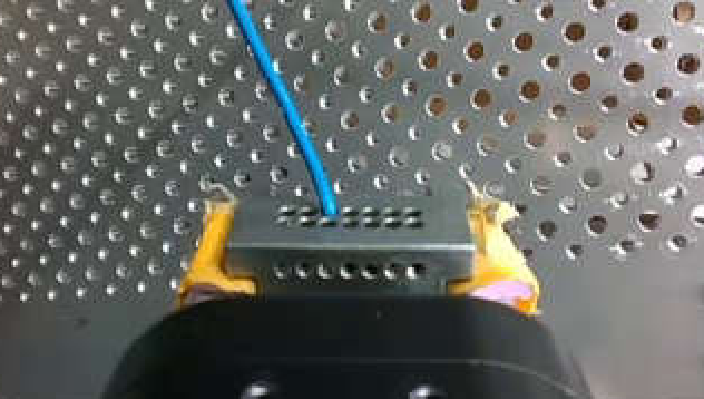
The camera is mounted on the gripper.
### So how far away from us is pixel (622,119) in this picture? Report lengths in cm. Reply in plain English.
The depth is 28.8 cm.

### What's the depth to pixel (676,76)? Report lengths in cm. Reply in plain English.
The depth is 27.9 cm.

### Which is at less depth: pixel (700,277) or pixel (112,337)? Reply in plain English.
pixel (700,277)

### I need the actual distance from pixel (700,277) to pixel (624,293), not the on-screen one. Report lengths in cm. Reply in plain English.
Estimated: 3.1 cm.

